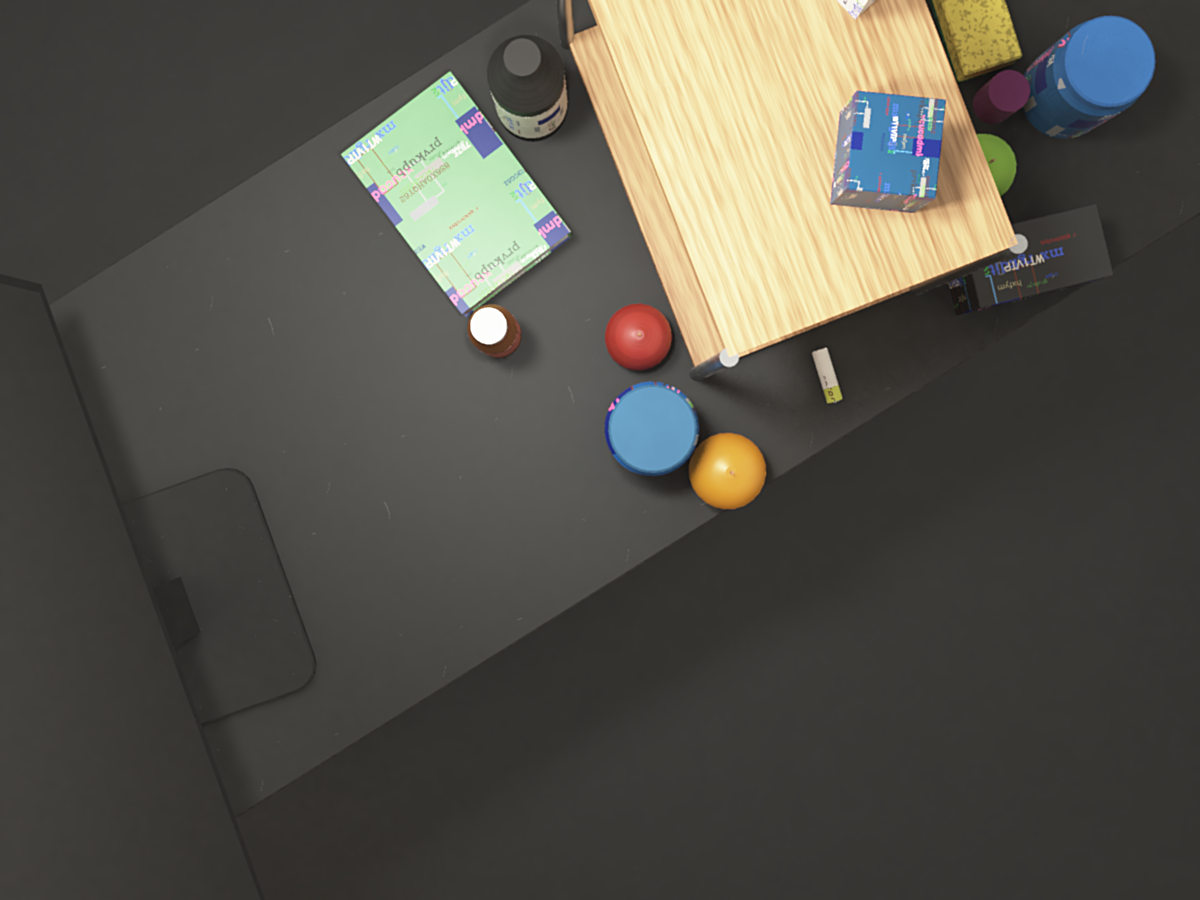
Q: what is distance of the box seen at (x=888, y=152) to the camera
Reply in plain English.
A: It's 0.787 metres away.
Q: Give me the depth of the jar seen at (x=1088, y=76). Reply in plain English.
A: Estimated at 1.017 metres.
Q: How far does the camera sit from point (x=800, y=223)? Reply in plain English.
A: Point (x=800, y=223) sits about 0.845 metres away.
